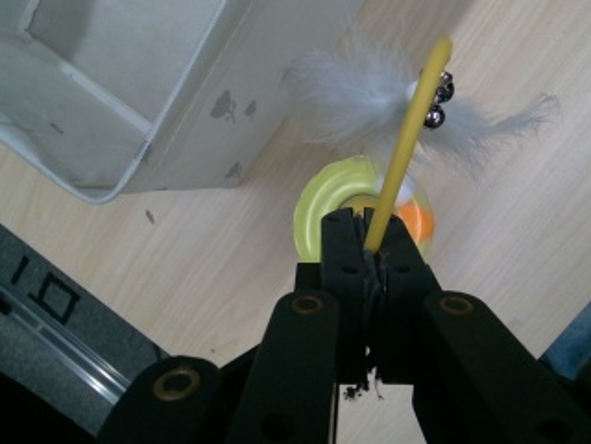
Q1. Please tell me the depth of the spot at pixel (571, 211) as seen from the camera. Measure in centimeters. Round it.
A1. 33 centimeters

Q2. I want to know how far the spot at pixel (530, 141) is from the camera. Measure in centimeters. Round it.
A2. 33 centimeters

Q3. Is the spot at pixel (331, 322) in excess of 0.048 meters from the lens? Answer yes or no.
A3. Yes

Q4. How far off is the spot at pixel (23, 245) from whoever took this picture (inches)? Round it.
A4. 48 inches

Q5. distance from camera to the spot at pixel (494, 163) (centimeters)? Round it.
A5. 34 centimeters

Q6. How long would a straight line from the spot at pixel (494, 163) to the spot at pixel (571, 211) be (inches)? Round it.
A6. 3 inches

